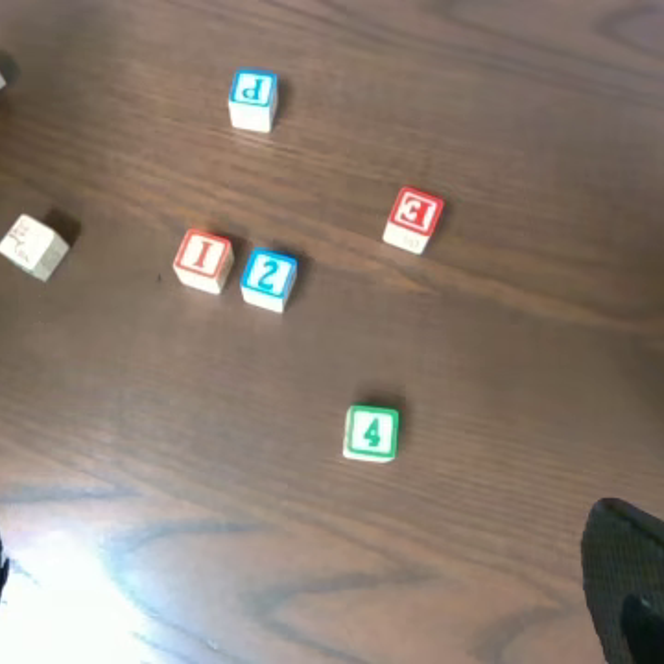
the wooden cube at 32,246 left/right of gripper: Left
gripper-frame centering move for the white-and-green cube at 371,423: Right: 5.3 cm, down: 13.3 cm
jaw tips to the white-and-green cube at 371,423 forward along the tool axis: 23.7 cm
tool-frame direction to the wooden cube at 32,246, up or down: Down
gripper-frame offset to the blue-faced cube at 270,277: Left: 1.0 cm, down: 6.1 cm, forward: 29.9 cm
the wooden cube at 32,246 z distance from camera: 40.2 cm
